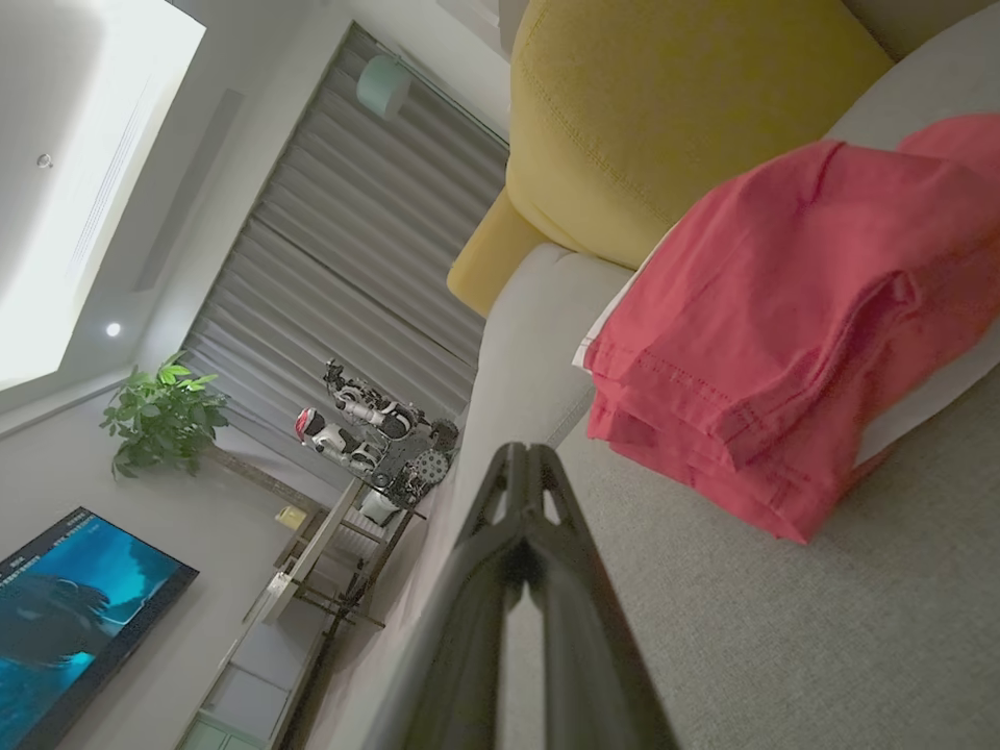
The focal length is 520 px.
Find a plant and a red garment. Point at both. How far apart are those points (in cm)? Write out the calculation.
Plant: at (160, 422), depth ≈ 317.1 cm
Red garment: at (844, 311), depth ≈ 17.8 cm
Offset in the image plane ≈ 236.5 cm
Depth offset = 317.1 - 17.8 = 299.3 cm
Total distance = sqrt(offset in the image plane^2 + depth offset^2) = sqrt(236.5^2 + 299.3^2) = 381.5 cm
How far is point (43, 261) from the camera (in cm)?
256.7
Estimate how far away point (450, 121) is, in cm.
336.9
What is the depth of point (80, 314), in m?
3.052
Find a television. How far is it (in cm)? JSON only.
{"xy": [10, 616], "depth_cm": 210.7}
